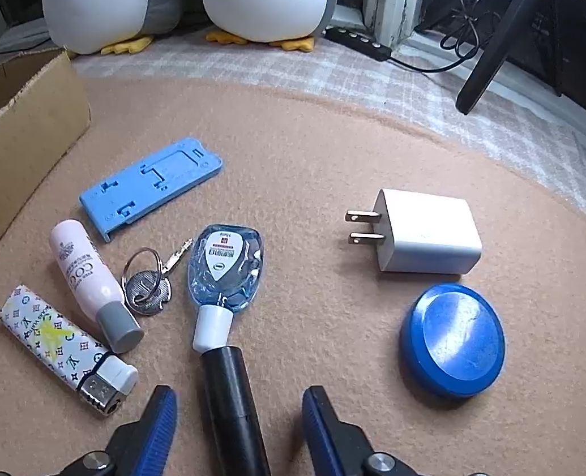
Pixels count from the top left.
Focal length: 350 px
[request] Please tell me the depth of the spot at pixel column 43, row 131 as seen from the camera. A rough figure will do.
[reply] 0.17 m.
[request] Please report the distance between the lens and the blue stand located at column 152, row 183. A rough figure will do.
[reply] 0.17 m.
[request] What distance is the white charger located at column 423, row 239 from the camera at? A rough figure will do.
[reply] 0.14 m.
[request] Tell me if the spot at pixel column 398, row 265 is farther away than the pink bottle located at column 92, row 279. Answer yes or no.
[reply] Yes.
